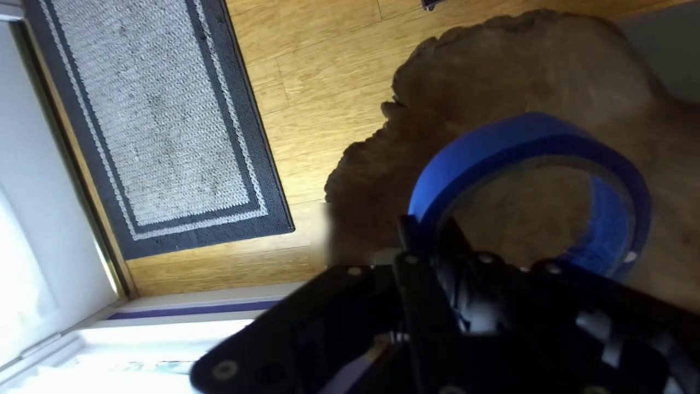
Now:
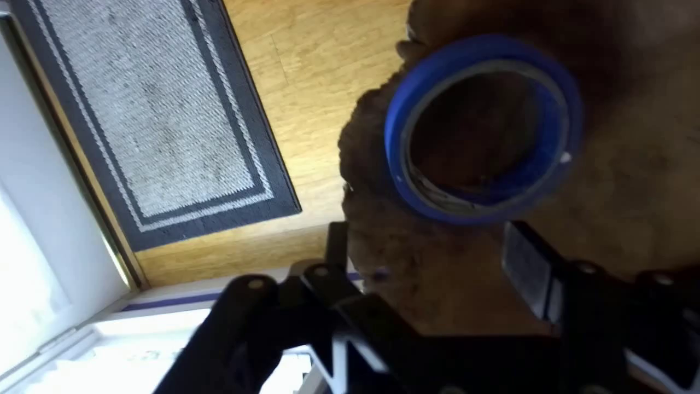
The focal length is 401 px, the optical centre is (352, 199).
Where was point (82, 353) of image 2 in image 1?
[65, 360]
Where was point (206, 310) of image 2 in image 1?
[196, 323]
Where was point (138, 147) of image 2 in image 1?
[138, 156]
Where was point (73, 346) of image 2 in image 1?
[56, 352]
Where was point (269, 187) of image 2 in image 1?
[264, 204]
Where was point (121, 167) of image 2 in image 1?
[119, 175]
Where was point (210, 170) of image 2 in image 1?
[207, 184]
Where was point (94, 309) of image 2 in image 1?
[80, 315]
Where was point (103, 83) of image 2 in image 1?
[109, 92]
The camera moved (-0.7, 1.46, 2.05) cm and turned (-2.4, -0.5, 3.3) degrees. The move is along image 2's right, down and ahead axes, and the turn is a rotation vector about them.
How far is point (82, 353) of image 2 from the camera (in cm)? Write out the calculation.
Same point in image 1: (65, 360)
Lens distortion: small
Corrected for the turn = (65, 360) rotated by (2.4, 0.5, -3.3) degrees = (84, 356)
Parallax in y = 356 - 353 = 3 px, too small to triangulate
Estimated depth ≈ 145.3 cm
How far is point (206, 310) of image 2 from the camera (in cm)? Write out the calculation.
Same point in image 1: (196, 323)
Lens distortion: small
Corrected for the turn = (196, 323) rotated by (2.4, 0.5, -3.3) degrees = (209, 313)
Parallax in x = 209 - 206 = 3 px, too small to triangulate
Estimated depth ≈ 127.6 cm
